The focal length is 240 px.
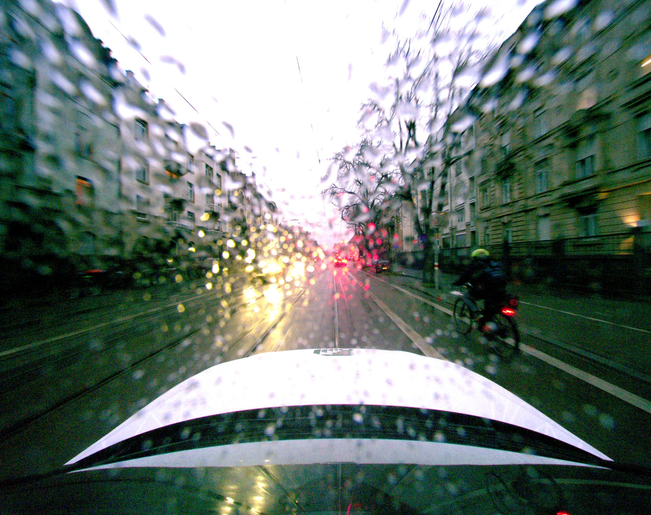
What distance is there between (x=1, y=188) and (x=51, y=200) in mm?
1907

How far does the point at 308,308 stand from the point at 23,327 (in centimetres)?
759

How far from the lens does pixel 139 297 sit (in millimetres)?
10574

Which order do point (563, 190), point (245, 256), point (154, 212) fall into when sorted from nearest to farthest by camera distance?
point (563, 190)
point (154, 212)
point (245, 256)

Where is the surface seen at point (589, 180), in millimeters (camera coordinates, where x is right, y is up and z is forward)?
(14738, 4209, 13816)

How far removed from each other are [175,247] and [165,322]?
2387 centimetres

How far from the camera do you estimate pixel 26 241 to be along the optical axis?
13.1 meters

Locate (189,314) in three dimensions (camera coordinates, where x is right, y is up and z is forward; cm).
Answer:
(-398, -162, 689)

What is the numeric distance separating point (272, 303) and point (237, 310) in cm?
133

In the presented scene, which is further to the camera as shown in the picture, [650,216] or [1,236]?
[650,216]

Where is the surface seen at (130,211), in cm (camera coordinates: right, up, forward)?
(-1661, 365, 2023)

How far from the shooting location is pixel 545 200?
17012 millimetres

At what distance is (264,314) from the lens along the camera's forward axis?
6818 millimetres

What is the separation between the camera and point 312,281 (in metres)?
16.0

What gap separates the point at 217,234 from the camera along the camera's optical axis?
1374 inches

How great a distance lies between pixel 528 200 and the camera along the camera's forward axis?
18.5 metres

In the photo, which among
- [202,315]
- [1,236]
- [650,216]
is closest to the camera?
[202,315]

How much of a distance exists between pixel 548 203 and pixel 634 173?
4633 mm

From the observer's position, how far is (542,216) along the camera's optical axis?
17.6 metres

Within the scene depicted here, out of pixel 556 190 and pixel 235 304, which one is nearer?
pixel 235 304

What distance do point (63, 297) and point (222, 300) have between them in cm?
676

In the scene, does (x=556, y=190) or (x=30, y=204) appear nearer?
(x=30, y=204)

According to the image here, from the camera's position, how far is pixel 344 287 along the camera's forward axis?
1234cm
